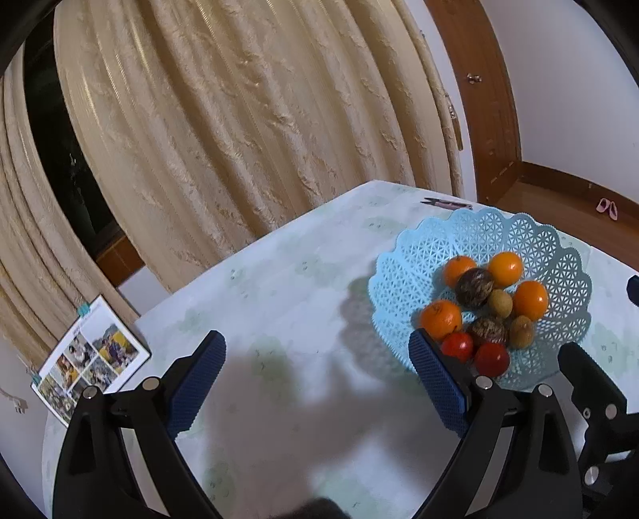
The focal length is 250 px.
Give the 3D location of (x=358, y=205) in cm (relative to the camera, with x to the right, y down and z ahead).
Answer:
(8.1, -11.4, 47.6)

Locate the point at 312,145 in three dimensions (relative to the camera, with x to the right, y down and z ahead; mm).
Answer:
(-15, -368, 707)

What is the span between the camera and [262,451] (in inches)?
6.62

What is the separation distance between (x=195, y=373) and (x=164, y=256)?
63.7 centimetres

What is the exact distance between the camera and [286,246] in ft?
1.461

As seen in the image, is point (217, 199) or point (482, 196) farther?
point (482, 196)

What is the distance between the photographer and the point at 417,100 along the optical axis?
0.672 m

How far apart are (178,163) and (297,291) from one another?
0.410 metres

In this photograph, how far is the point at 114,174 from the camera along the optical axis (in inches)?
16.97

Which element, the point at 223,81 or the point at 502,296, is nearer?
the point at 502,296

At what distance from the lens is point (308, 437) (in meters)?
0.170

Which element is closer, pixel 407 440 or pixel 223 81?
pixel 407 440

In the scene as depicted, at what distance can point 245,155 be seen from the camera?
63.5 cm

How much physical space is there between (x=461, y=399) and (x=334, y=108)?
0.785m

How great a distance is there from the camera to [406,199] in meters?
0.429

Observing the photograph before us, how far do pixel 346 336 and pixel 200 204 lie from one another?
0.468 meters

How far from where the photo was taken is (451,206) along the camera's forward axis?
35.2 cm

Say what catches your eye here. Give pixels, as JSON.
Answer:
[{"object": "photo card", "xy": [90, 359]}, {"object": "light blue lattice basket", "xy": [559, 248]}]
